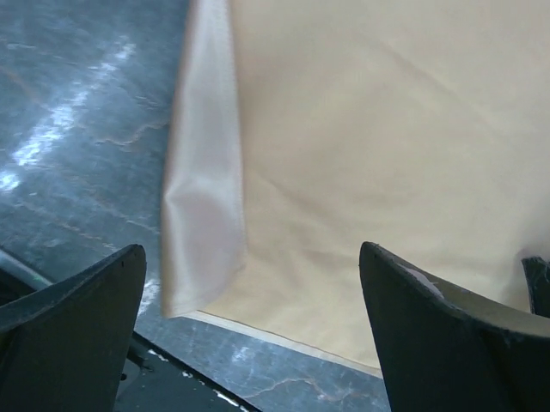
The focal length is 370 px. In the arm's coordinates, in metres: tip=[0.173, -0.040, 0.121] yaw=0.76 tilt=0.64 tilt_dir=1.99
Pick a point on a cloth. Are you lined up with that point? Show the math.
Cloth: pixel (394, 124)
Spot straight below the gripper: (210, 187)
Gap right in the image: about 0.140 m
Gap up in the image: about 0.040 m
Image right, in the arm's axes = (cos(yaw), sin(yaw)) = (cos(0.76), sin(0.76)) = (0.725, 0.689)
Image up, in the arm's axes = (-sin(yaw), cos(yaw)) = (-0.689, 0.725)
Move = gap right * image right + gap up * image up = 0.140 * (0.725, 0.689) + 0.040 * (-0.689, 0.725) = (0.074, 0.125) m
New position = tip + move = (0.173, -0.040) + (0.074, 0.125) = (0.247, 0.085) m
Distance to move = sqrt(0.074^2 + 0.125^2) = 0.145 m
Lined up (within 0.02 m)? 0.145 >= 0.02, so no
